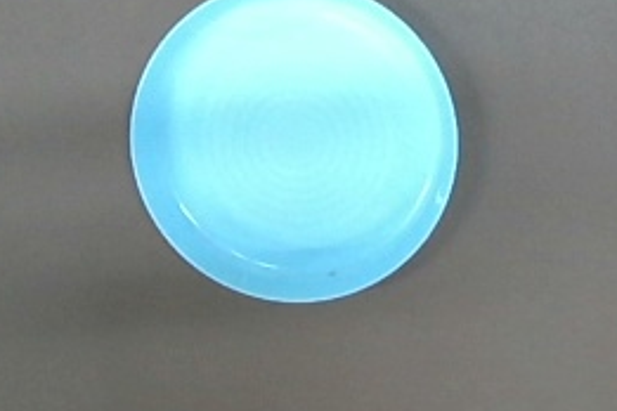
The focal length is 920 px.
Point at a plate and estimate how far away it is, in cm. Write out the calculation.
Pixel: (291, 109)
Endpoints: (131, 140), (457, 140)
Apparent size = 457 - 131 = 326 px
Physical size ≈ 18.6 cm
Distance = focal length * physical size / apparent size = 920 * 18.6 / 326 = 52.5 cm
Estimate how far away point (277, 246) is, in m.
0.543
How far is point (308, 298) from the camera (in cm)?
53.6
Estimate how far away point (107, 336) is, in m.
0.559
